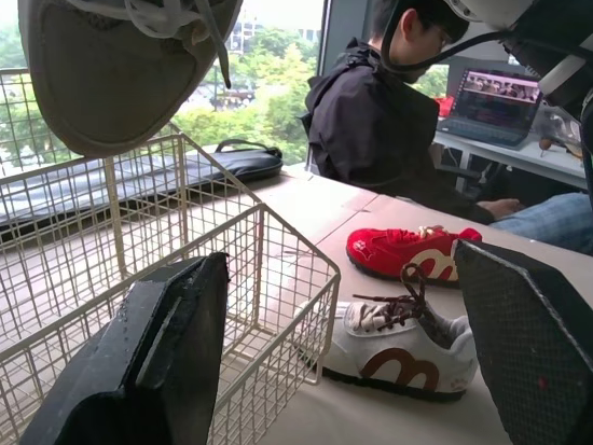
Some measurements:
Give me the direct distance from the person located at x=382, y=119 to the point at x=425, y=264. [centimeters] 54 cm
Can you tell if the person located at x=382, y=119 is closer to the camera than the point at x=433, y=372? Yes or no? no
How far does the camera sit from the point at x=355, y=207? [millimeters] 702 mm
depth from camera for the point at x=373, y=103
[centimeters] 95 cm
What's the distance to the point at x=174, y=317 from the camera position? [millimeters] 68 mm
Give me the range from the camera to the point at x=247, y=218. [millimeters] 328 mm
